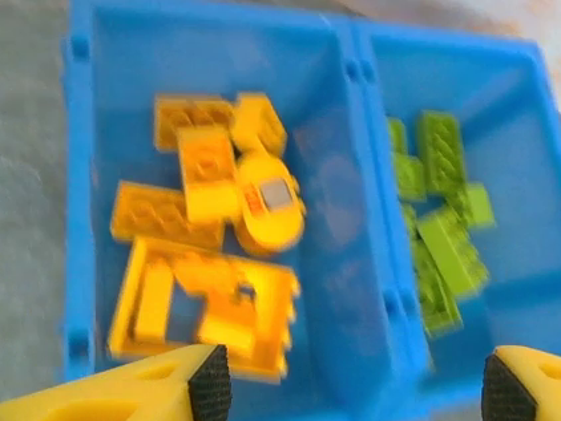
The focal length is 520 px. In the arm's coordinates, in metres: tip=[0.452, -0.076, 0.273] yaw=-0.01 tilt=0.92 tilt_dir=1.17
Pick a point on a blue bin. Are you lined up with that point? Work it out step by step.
Blue bin: at (334, 72)
Going straight down, the gripper lands at: (166, 378)
Gap right in the image ≈ 0.062 m
Gap up in the image ≈ 0.170 m
Image right, in the arm's axes = (cos(yaw), sin(yaw)) = (cos(-0.01), sin(-0.01)) = (1.000, -0.010)
Image up, in the arm's axes = (-sin(yaw), cos(yaw)) = (0.010, 1.000)
Move = gap right * image right + gap up * image up = 0.062 * (1.000, -0.010) + 0.170 * (0.010, 1.000) = (0.064, 0.169) m
New position = tip + move = (0.452, -0.076) + (0.064, 0.169) = (0.516, 0.093) m
Length of the move = sqrt(0.064^2 + 0.169^2) = 0.181 m
Lined up (within 0.02 m)? 0.181 >= 0.02, so no
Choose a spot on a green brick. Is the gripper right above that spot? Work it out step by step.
Green brick: at (438, 129)
Going straight down, the gripper lands at: (166, 378)
Gap right in the image ≈ 0.187 m
Gap up in the image ≈ 0.192 m
Image right, in the arm's axes = (cos(yaw), sin(yaw)) = (cos(-0.01), sin(-0.01)) = (1.000, -0.010)
Image up, in the arm's axes = (-sin(yaw), cos(yaw)) = (0.010, 1.000)
Move = gap right * image right + gap up * image up = 0.187 * (1.000, -0.010) + 0.192 * (0.010, 1.000) = (0.189, 0.190) m
New position = tip + move = (0.452, -0.076) + (0.189, 0.190) = (0.641, 0.114) m
Length of the move = sqrt(0.189^2 + 0.190^2) = 0.268 m
Lined up (within 0.02 m)? 0.268 >= 0.02, so no
